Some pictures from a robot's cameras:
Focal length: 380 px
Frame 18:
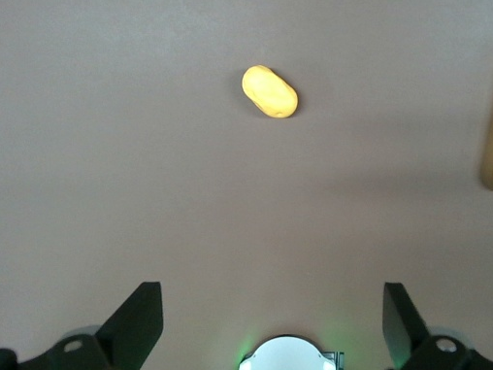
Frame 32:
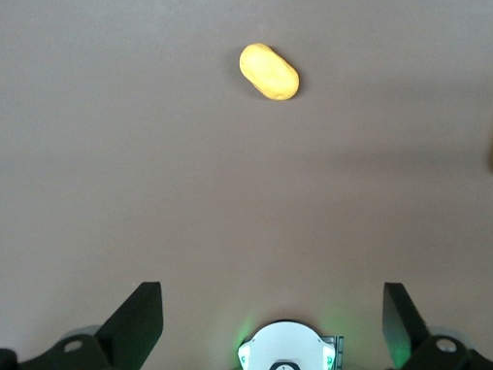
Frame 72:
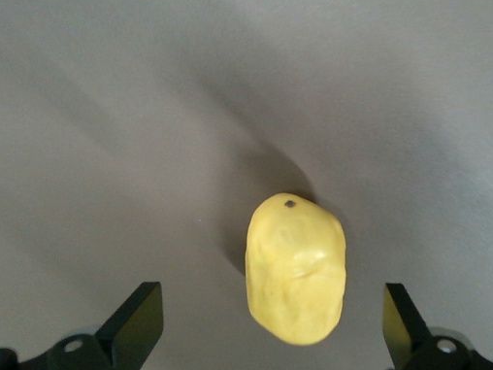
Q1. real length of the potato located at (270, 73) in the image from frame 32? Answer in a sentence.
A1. I make the potato located at (270, 73) in the image from frame 32 about 9.2 centimetres.

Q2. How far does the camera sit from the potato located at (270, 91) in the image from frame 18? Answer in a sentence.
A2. Its depth is about 54.0 centimetres.

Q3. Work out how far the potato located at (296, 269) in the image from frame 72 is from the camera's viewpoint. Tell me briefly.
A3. 16.0 centimetres.

